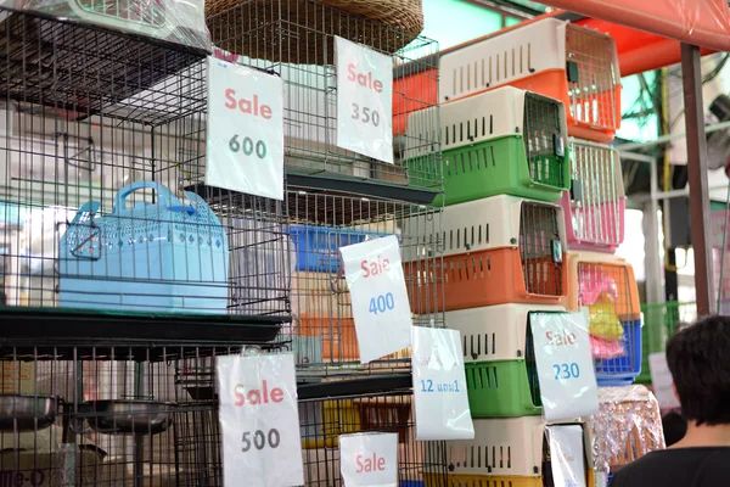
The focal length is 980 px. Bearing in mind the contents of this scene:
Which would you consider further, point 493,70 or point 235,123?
point 493,70

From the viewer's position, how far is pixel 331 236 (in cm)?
294

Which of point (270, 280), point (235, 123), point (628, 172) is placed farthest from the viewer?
point (628, 172)

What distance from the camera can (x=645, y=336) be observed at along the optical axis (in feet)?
23.4

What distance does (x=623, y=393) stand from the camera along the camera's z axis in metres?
3.48

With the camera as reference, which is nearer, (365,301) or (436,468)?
(365,301)

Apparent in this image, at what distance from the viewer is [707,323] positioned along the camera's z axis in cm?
191

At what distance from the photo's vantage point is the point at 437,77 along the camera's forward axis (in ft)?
10.5

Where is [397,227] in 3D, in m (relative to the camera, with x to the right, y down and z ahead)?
(0.11, -0.06, 3.44)

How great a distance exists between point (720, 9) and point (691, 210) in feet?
2.48

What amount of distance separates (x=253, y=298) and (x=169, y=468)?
0.52m

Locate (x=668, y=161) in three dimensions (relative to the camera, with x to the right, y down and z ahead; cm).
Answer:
(232, -63, 746)

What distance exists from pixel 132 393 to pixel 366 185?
3.47 feet

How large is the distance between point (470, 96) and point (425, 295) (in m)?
0.76

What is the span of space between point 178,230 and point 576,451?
1.58 metres

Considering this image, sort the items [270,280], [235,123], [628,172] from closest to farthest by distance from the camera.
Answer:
[235,123] → [270,280] → [628,172]

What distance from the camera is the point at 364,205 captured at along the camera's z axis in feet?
9.71

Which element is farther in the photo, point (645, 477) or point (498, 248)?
point (498, 248)

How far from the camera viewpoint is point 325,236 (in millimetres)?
2900

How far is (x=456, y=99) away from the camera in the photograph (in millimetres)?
3705

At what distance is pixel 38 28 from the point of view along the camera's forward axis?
208 centimetres

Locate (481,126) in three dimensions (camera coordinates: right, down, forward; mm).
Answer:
(381, -385, 3205)

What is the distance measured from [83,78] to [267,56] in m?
0.74
